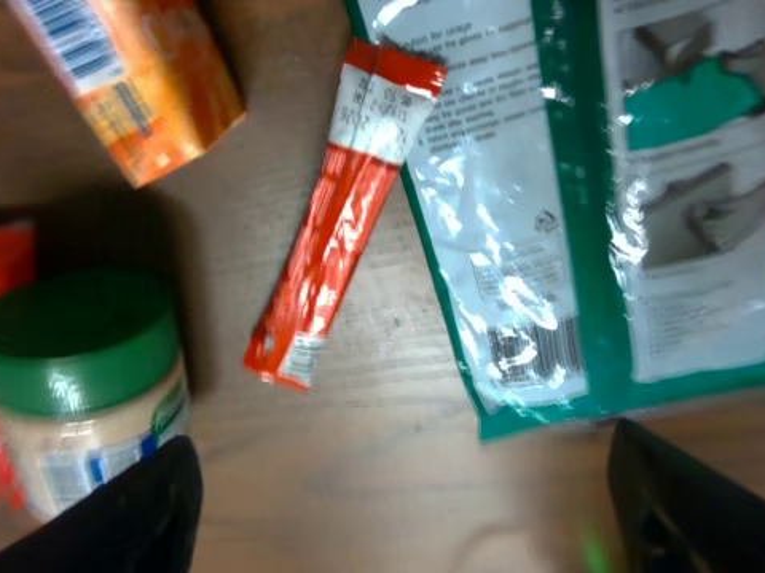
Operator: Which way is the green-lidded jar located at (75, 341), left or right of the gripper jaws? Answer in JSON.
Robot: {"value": "left"}
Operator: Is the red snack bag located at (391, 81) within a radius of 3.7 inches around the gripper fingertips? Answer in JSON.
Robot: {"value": false}
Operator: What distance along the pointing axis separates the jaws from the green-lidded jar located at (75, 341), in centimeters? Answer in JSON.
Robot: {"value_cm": 7.6}
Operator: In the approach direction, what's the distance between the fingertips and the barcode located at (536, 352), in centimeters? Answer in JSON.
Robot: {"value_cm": 11.6}
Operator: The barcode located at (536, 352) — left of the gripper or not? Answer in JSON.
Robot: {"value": false}
